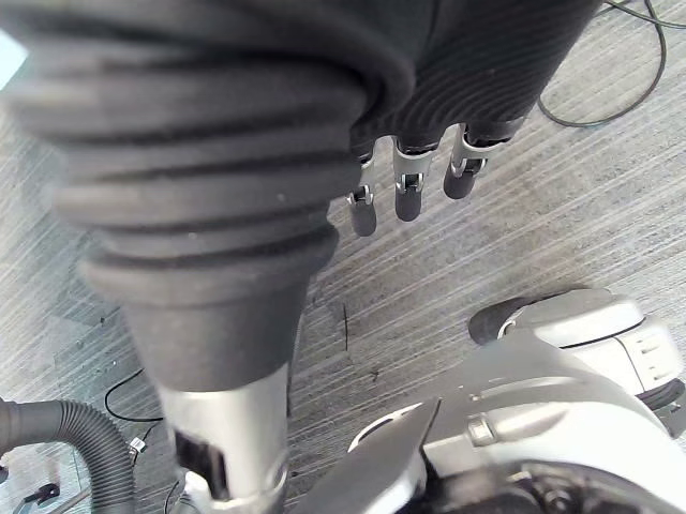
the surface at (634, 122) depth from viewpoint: 46.9 cm.
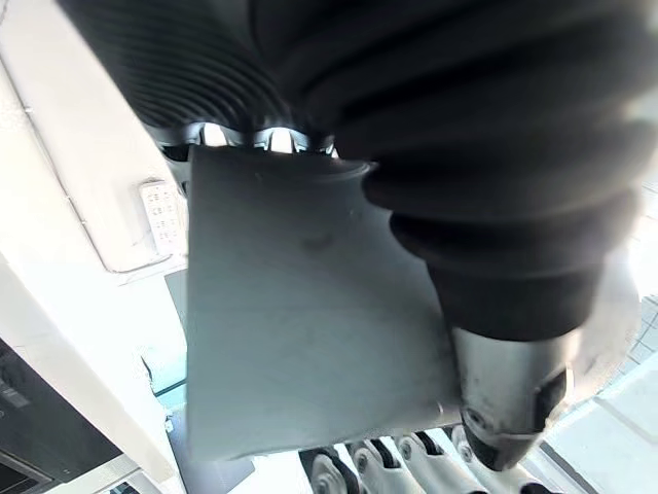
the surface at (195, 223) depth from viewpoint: 7.8 cm.
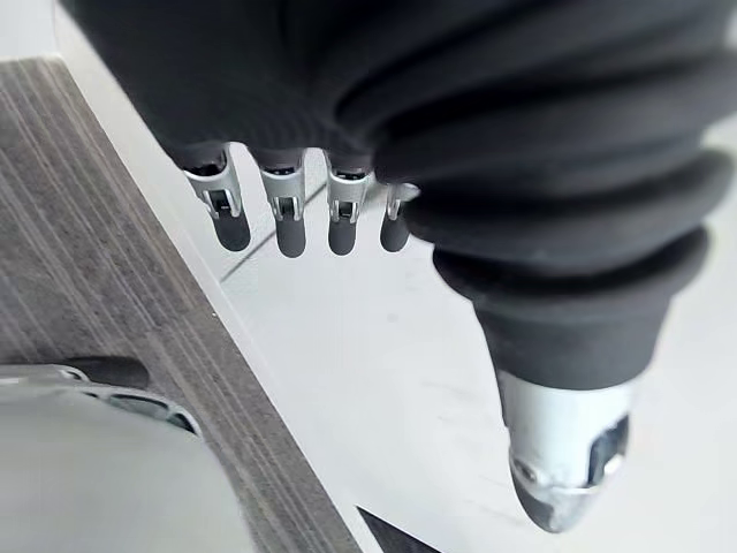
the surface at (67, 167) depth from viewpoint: 48.5 cm.
